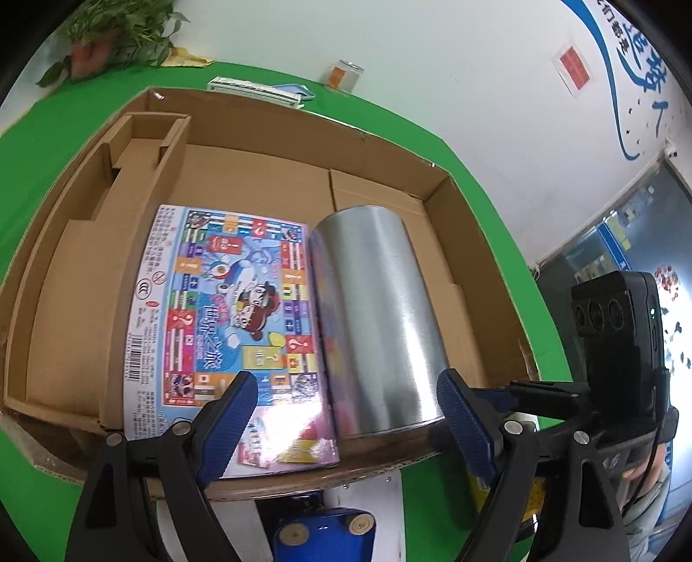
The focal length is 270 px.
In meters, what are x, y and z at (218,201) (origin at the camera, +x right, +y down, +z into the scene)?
(-0.122, -0.092, 0.224)

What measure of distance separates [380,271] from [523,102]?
118.8 centimetres

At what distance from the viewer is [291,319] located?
18.0 centimetres

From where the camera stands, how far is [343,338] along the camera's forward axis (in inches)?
6.71

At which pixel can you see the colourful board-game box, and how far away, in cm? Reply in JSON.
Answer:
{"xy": [221, 328], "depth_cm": 15.2}

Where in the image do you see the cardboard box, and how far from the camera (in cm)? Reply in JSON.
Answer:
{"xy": [472, 276], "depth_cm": 31.8}

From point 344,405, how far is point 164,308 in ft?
0.42

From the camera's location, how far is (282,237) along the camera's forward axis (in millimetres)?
209

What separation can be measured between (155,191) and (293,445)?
197 mm

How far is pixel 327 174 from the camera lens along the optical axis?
0.32 metres

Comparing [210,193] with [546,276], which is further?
[546,276]

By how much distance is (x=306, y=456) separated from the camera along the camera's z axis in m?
0.14

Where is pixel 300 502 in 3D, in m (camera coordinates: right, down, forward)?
(-0.030, 0.134, 0.136)

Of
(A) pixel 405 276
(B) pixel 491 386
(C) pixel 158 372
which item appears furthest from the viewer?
(B) pixel 491 386

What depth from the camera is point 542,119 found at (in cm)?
76.8

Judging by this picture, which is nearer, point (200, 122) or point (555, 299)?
point (200, 122)

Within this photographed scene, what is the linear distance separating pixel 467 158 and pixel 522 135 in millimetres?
326

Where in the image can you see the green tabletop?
(39, 142)

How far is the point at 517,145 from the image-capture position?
92.0cm

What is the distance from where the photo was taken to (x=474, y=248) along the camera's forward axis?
1.058 ft

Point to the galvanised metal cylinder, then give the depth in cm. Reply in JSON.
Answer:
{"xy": [371, 324], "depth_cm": 16.7}
